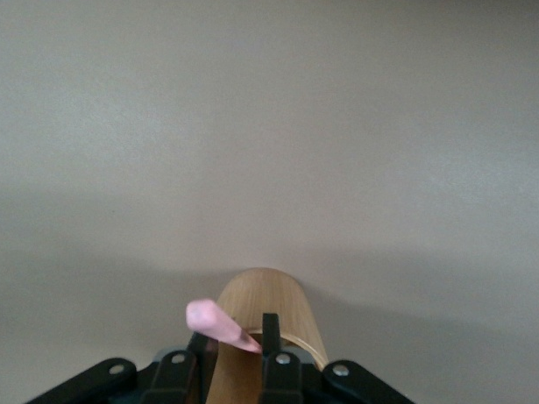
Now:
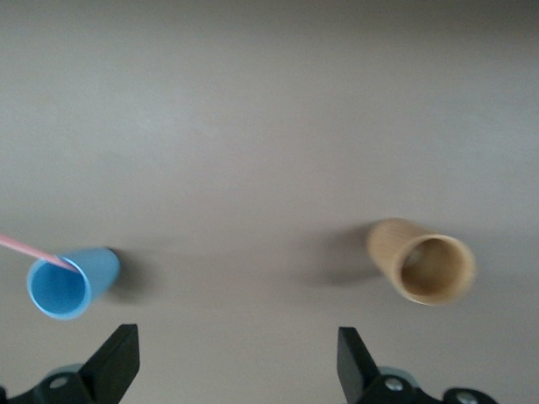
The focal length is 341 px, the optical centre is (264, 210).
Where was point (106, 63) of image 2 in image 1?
out of view
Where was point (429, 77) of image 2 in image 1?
[341, 48]
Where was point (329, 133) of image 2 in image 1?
[171, 116]
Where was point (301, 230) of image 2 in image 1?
[112, 266]
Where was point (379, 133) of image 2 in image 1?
[251, 127]
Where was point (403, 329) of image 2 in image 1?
out of view
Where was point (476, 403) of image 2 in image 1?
on the gripper
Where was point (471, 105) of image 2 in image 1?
[403, 104]
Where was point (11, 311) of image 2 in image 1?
out of view
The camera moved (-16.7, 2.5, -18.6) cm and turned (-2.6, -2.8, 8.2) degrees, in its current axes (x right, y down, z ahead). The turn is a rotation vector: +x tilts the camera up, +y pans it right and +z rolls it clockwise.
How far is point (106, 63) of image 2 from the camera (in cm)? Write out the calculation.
In image 1: out of view, so can't triangulate
Estimated depth: about 47.9 cm
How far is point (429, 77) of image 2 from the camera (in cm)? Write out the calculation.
In image 1: (341, 48)
Lens distortion: small
Corrected for the turn = (341, 48) rotated by (2.6, 2.8, -8.2) degrees = (335, 16)
Disparity in x = 335 - 429 = -94 px
Pixels from centre = 335 - 264 = 71 px
Depth = (focal length * move right - pixels from centre * move ahead) / disparity = (341 * (-16.7) - 71 * (-18.6)) / (-94) = (-5694.7 - (-1320.6)) / (-94) = -4374.1 / (-94) = 46.5 cm
